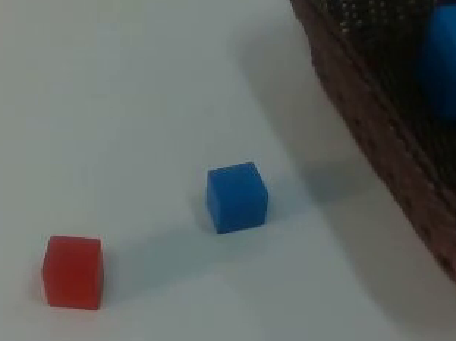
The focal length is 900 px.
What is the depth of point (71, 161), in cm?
57.6
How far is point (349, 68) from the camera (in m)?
0.523
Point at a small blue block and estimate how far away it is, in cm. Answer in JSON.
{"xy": [236, 195], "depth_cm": 51.7}
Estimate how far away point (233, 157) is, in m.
0.578
